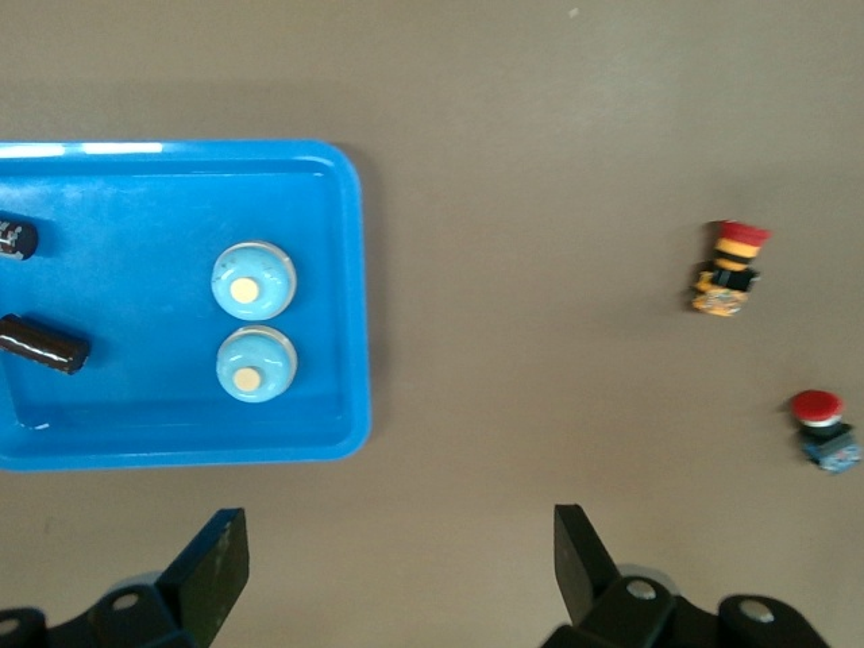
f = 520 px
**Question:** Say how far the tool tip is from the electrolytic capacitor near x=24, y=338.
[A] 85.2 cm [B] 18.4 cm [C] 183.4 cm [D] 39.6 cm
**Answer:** D

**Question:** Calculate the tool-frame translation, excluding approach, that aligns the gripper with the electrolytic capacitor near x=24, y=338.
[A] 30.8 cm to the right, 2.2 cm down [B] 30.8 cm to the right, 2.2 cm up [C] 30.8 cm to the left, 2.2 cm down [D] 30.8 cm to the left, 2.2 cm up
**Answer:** D

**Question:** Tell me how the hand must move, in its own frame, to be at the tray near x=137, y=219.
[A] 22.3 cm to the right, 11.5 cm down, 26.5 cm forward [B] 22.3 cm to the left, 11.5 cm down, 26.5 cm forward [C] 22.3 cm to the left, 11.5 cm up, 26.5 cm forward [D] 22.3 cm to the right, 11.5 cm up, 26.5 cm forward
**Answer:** C

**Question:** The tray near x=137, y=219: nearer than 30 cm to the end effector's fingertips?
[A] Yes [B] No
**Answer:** B

